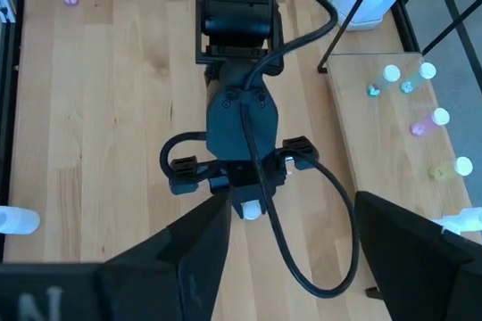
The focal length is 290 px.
**Question:** Setting something down next to the pink bottle at <436, 119> but not between the pink bottle at <436, 119> and the white bottle at <8, 219>, which side of the pink bottle at <436, 119> should it go, left or right?
**Answer:** right

**Question:** If a person has spotted the pink bottle at <436, 119>, is looking rightward in the picture the right advice for finding the white bottle at <8, 219>?
**Answer:** no

**Question:** If the photo is cropped starting at the upper edge, would the white bottle at <8, 219> be removed before the white ribbed cap at <391, 72>?
**Answer:** no

**Question:** Swiping the white ribbed cap at <391, 72> away from the gripper: left or right, from the camera's view?
**Answer:** right

